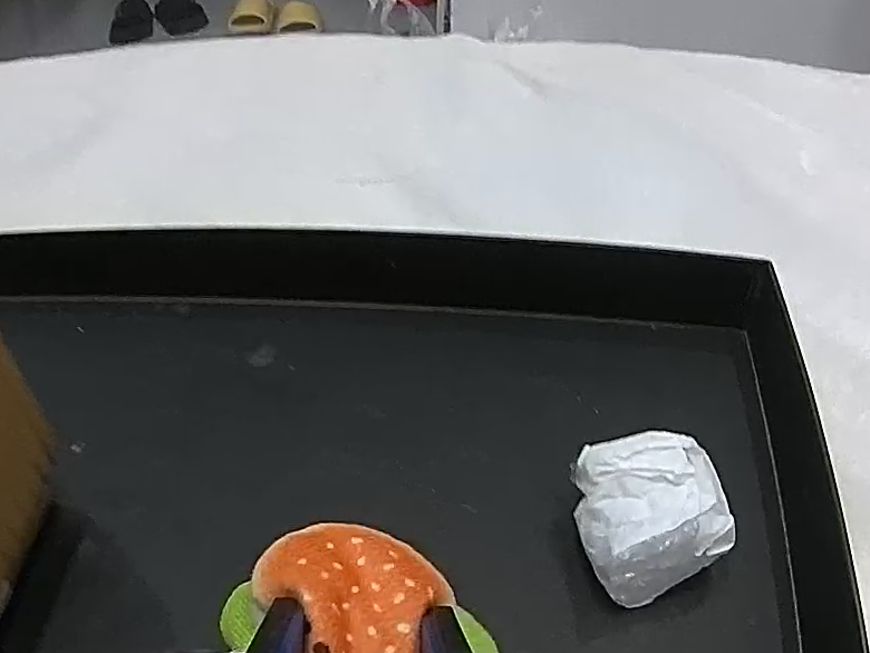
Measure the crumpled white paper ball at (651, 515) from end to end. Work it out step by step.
Physical size ~ 4.7 cm
Edges: (624, 436), (676, 585)
Size in pixels = sqrt((676 - 624)**2 + (585 - 436)**2) = 158 px
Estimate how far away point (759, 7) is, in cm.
130.7
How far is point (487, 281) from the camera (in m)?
0.320
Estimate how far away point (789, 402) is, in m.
0.258
